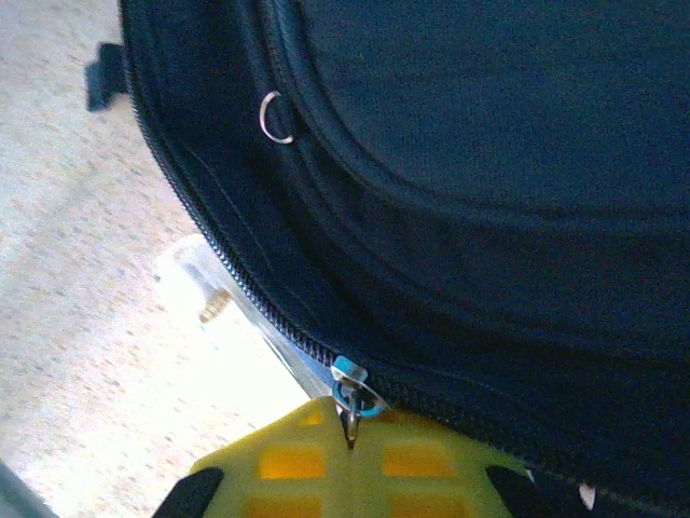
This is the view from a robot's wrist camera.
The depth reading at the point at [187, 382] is 0.233 m.
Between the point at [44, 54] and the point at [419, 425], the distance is 0.303 m.
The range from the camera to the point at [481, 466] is 0.062 m.
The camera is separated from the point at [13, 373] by 0.286 m.
